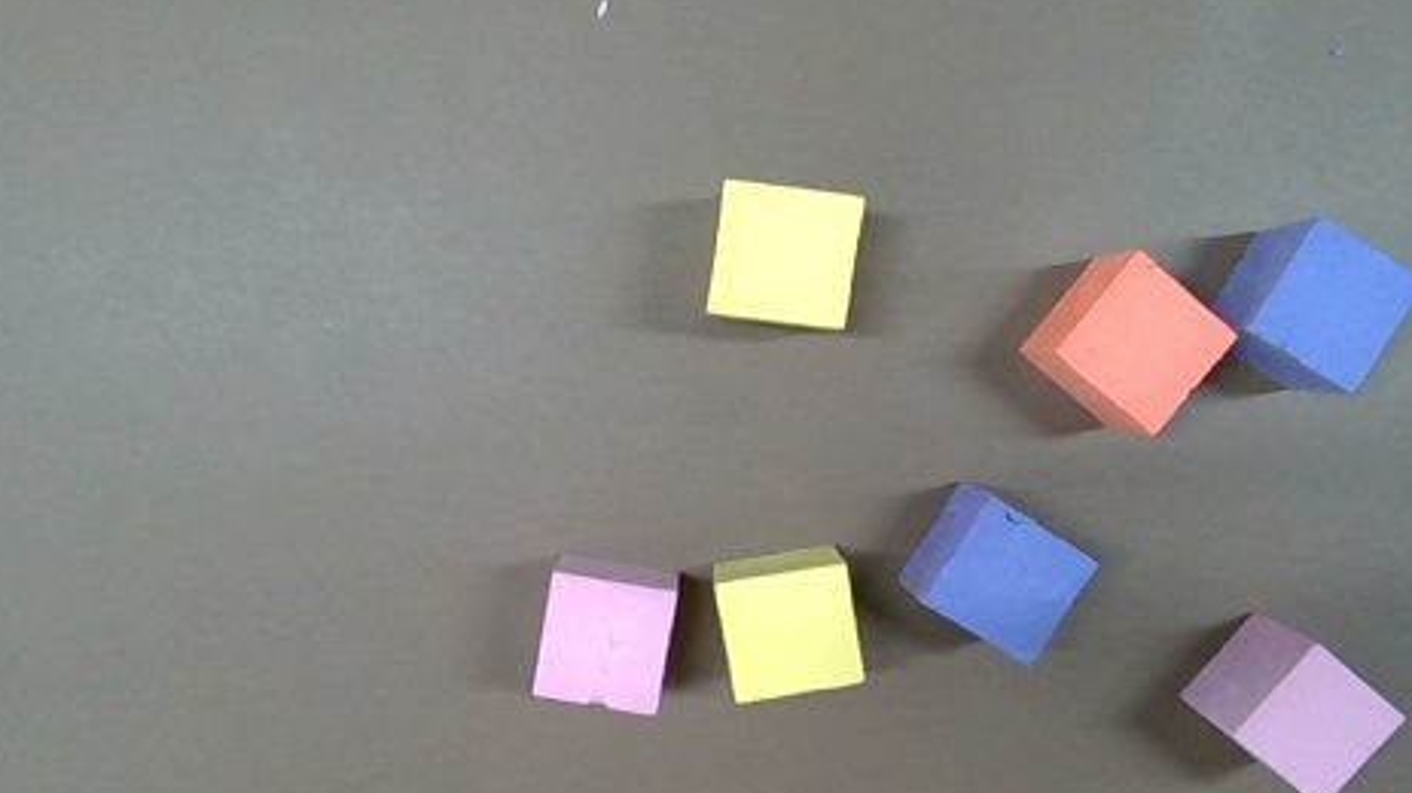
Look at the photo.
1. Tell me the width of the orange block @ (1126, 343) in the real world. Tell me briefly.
0.073 m, roughly.
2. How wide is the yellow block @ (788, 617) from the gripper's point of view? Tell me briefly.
Around 0.060 m, I'd say.
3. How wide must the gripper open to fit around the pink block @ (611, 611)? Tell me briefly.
Probably around 0.059 m.
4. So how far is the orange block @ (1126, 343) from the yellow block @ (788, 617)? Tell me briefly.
It comes to 0.200 m.
